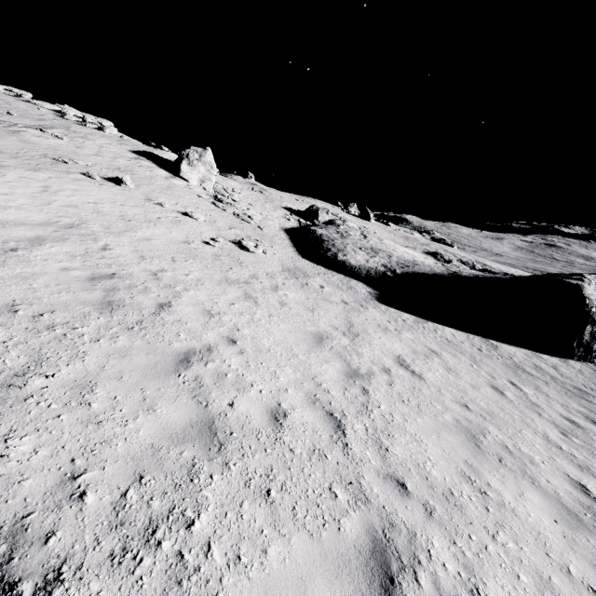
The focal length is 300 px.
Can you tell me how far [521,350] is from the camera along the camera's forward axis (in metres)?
16.2

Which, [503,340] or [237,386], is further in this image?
[503,340]

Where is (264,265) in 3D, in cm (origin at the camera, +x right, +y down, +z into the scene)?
(-162, -158, 1462)

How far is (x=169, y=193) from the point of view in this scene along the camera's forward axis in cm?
1978

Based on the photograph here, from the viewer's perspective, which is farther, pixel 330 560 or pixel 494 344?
pixel 494 344

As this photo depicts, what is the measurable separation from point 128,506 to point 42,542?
635 millimetres

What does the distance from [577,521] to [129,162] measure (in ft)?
90.2

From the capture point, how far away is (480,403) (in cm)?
785

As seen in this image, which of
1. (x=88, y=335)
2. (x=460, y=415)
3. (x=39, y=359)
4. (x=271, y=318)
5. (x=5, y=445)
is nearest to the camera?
(x=5, y=445)

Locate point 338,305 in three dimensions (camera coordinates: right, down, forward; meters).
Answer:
(1.71, 0.33, 12.59)

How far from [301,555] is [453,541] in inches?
79.6

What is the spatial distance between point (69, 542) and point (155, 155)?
100 feet

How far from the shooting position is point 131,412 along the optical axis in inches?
156

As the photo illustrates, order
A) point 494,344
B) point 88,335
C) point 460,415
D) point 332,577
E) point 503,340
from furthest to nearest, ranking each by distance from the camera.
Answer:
point 503,340
point 494,344
point 460,415
point 88,335
point 332,577

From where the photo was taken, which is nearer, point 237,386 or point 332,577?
point 332,577

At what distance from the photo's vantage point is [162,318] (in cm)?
660

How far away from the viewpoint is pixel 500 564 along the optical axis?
353 centimetres

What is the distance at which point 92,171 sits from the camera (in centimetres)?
1711

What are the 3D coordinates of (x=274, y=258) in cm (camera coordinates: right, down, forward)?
(-135, -225, 1692)

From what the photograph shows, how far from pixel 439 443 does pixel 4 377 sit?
269 inches

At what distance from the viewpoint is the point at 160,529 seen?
2797 mm

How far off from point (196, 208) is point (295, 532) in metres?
19.6

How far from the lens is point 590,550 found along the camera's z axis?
4.16 metres
